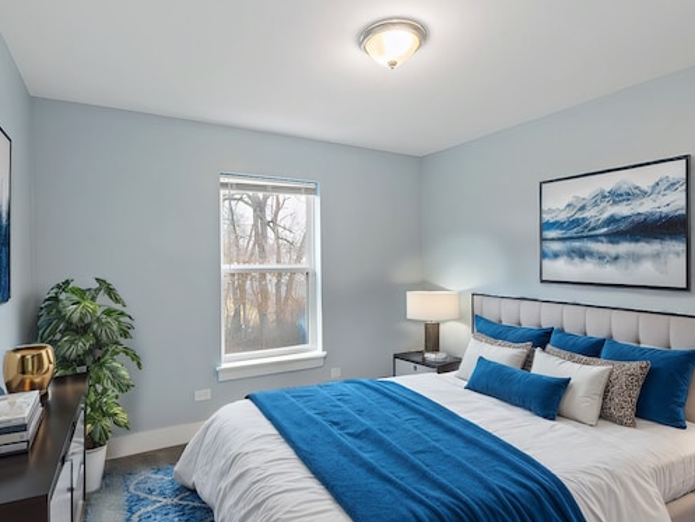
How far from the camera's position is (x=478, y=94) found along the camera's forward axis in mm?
3029

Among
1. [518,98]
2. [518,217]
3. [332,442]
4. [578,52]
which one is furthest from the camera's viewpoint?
[518,217]

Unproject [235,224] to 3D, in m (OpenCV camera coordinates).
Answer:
(-0.98, -0.32, 3.80)

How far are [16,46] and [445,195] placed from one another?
352cm

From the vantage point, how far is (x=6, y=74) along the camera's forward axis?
2.25 m

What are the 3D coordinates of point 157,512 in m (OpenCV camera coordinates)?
(-1.09, 1.45, 2.45)

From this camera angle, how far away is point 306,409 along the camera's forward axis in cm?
253

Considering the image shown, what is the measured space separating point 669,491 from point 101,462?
317cm

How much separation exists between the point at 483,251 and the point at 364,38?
2.36 m

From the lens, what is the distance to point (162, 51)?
7.64ft

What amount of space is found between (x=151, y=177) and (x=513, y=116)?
2.85m

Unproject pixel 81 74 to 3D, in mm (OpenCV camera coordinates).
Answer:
(-1611, -1125, 2609)

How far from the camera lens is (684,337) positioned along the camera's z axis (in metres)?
2.59

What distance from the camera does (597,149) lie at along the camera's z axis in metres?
3.13

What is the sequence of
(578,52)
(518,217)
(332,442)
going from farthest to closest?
(518,217) > (578,52) > (332,442)

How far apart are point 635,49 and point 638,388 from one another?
1834 mm

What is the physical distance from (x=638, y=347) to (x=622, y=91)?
1.66 m

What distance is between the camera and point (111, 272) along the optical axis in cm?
317

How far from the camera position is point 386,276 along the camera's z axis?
4518 mm

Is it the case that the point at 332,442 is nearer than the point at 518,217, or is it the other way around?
the point at 332,442

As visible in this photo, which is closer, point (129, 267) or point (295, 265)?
point (129, 267)

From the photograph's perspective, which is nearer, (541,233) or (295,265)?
(541,233)

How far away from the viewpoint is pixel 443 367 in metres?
3.88
